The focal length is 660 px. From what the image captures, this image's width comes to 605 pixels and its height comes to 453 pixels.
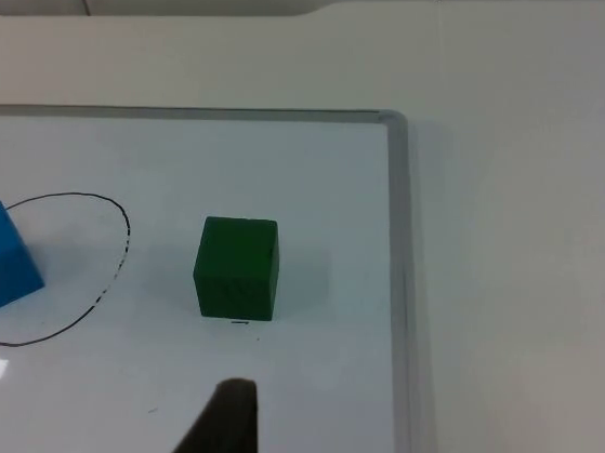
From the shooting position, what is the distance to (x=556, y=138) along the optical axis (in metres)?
0.562

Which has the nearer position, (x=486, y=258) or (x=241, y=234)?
(x=241, y=234)

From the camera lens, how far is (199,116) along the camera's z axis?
0.593m

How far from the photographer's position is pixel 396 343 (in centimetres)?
42.9

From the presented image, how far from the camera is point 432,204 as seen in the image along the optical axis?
0.516m

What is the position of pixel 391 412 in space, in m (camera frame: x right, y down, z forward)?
(0.053, 0.112, 0.396)

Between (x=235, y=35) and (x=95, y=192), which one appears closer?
(x=95, y=192)

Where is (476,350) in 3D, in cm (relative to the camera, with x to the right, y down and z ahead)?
(11.2, 8.0, 42.7)

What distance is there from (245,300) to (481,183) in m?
0.222

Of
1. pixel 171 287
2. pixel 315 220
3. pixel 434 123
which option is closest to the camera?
pixel 171 287

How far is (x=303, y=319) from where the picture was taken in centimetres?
44.3

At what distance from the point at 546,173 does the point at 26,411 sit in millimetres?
417

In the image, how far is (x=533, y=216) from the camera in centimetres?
50.4

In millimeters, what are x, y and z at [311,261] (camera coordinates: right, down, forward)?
(6, 25, 478)

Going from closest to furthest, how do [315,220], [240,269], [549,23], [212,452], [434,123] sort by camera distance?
[212,452], [240,269], [315,220], [434,123], [549,23]

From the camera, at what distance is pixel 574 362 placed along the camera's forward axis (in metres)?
0.420

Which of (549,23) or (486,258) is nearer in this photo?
(486,258)

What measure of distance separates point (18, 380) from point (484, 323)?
0.305m

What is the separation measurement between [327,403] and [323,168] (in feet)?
0.695

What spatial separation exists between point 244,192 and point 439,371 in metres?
0.210

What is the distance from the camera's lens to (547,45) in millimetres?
652

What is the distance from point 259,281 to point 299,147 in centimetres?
18.5

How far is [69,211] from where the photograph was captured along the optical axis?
1.702ft
